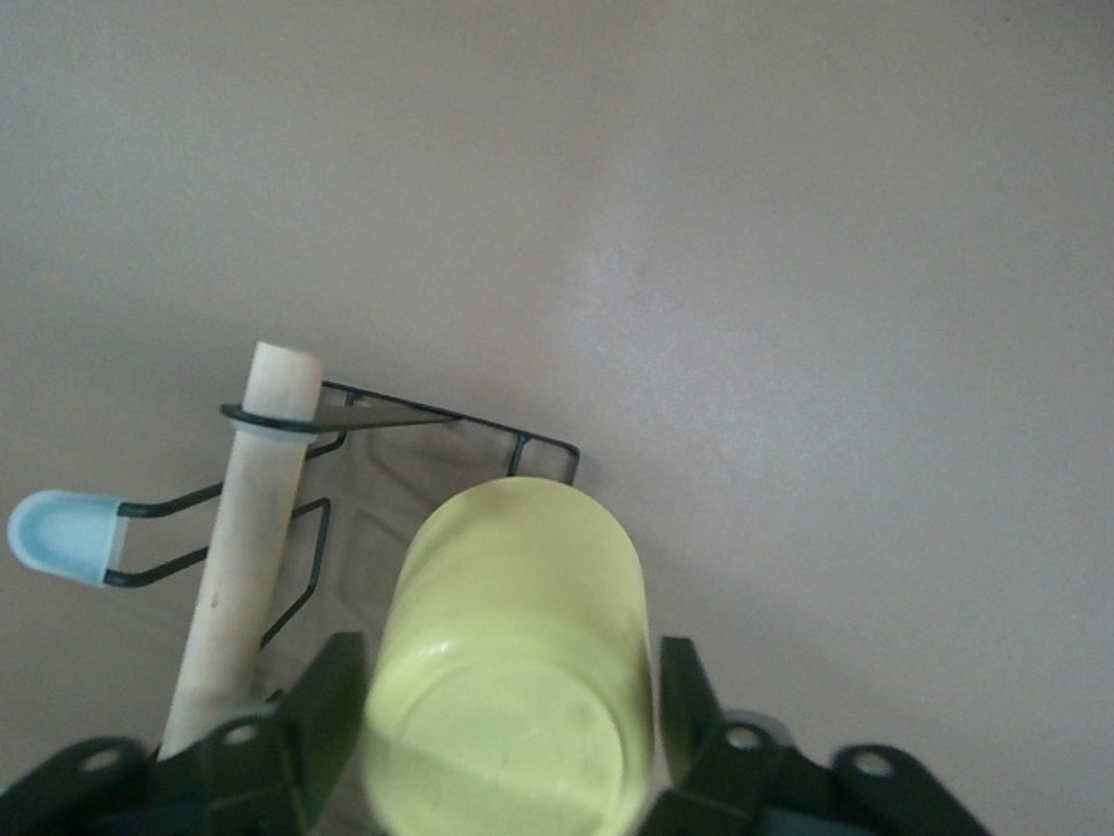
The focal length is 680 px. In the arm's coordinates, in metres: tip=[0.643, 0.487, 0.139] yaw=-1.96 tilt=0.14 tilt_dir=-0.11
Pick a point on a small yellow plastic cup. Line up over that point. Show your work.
Small yellow plastic cup: at (516, 669)
Spot straight below the gripper: (517, 666)
Offset right in the image: about 0.004 m
Offset up in the image: about 0.014 m
Image right, in the arm's axes = (cos(yaw), sin(yaw)) = (cos(-1.96), sin(-1.96)) = (-0.379, -0.925)
Image up, in the arm's axes = (-sin(yaw), cos(yaw)) = (0.925, -0.379)
Move = offset right * image right + offset up * image up = 0.004 * (-0.379, -0.925) + 0.014 * (0.925, -0.379) = (0.011, -0.009) m
Goal = tip + move = (0.643, 0.487) + (0.011, -0.009) = (0.654, 0.478) m
Length of the move = sqrt(0.011^2 + (-0.009)^2) = 0.014 m
Lined up to begin with (within 0.02 m)? 0.014 < 0.02, so yes
